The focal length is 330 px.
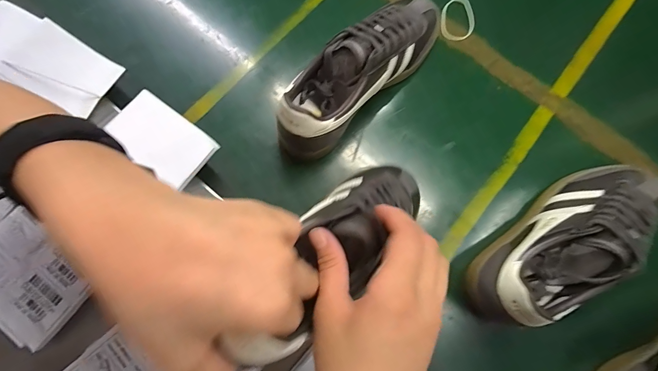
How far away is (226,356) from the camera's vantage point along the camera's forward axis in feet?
0.586

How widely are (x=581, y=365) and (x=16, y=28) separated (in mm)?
767

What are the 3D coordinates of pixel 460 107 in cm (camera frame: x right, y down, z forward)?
(17.3, -10.3, 43.6)

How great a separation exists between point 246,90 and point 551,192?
1.303 feet

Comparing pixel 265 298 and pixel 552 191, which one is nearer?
pixel 265 298

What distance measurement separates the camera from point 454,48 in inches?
17.81

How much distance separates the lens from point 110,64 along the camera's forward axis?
0.382 meters

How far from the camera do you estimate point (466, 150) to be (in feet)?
1.395

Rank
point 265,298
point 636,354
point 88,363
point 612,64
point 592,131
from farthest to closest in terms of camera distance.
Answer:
point 612,64 > point 592,131 > point 636,354 > point 88,363 > point 265,298

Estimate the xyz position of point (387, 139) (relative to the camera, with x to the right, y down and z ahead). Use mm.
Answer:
(74, -58, 420)

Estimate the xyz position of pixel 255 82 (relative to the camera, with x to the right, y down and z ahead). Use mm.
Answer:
(-97, -136, 431)

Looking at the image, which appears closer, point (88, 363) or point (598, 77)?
point (88, 363)

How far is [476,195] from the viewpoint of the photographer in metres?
0.410

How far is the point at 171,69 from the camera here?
0.432m

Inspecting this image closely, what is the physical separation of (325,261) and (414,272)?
0.188ft

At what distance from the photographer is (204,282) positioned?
0.143 meters

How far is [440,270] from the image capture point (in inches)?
8.50

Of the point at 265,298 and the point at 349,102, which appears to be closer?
the point at 265,298

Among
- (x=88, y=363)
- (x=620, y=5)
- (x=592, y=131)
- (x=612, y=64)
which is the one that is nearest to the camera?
(x=88, y=363)

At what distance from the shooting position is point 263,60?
1.445 feet

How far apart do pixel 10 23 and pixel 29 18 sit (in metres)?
0.023

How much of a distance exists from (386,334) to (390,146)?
274mm

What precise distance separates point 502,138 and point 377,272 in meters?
0.323
